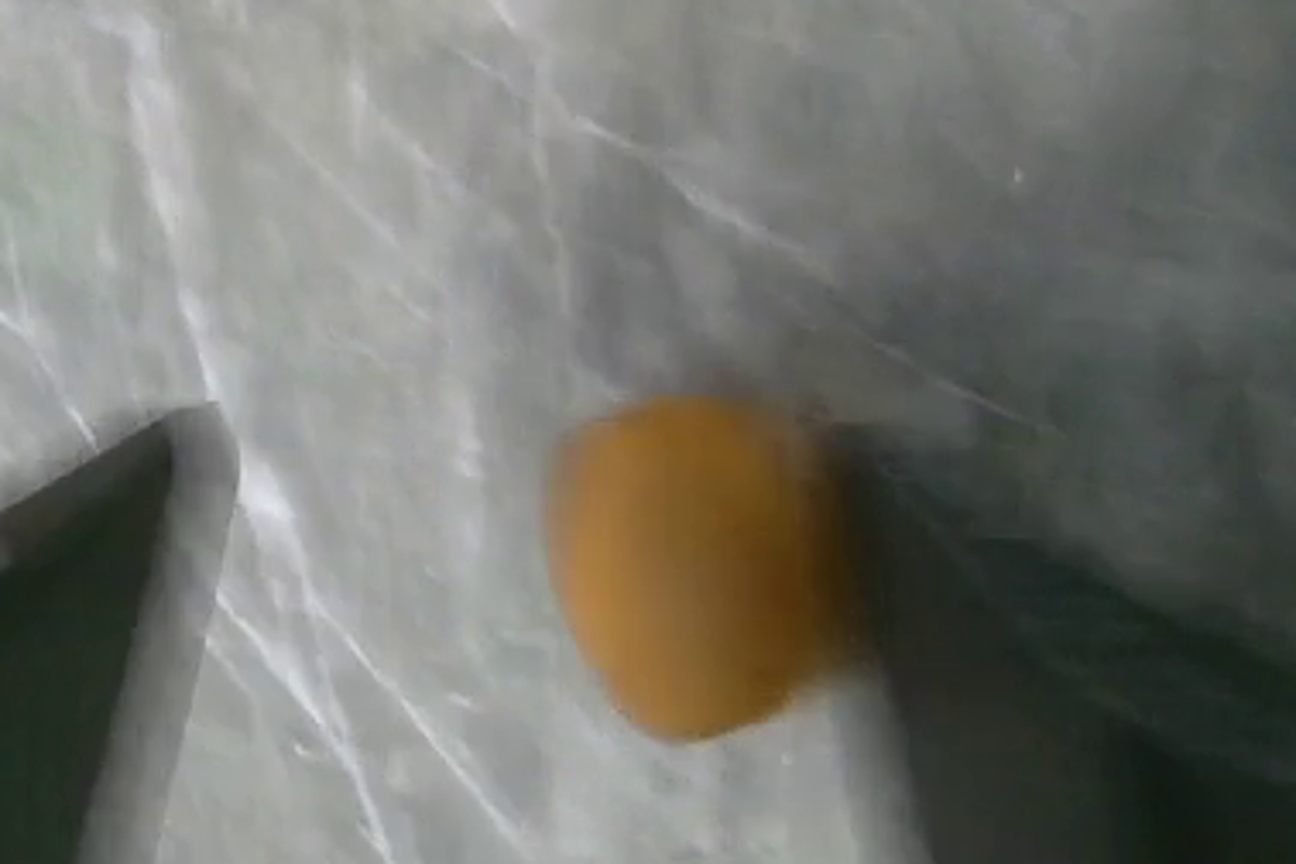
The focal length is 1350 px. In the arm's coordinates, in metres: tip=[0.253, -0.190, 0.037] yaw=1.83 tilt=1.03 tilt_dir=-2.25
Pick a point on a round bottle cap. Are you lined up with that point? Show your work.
Round bottle cap: pixel (690, 570)
Going straight down, the gripper lands at: (646, 425)
Error right in the picture ≈ 0.012 m
Error up in the picture ≈ -0.014 m
Picture right, in the arm's axes = (cos(yaw), sin(yaw)) = (cos(1.83), sin(1.83)) = (-0.256, 0.967)
Picture up, in the arm's axes = (-sin(yaw), cos(yaw)) = (-0.967, -0.256)
Move = error right · picture right + error up · picture up = 0.012 · (-0.256, 0.967) + (-0.014) · (-0.967, -0.256) = (0.010, 0.015) m
New position = tip + move = (0.253, -0.190) + (0.010, 0.015) = (0.263, -0.175) m
Distance to move = √(0.010² + 0.015²) = 0.018 m
Lined up (within 0.02 m)? 0.018 < 0.02, so yes
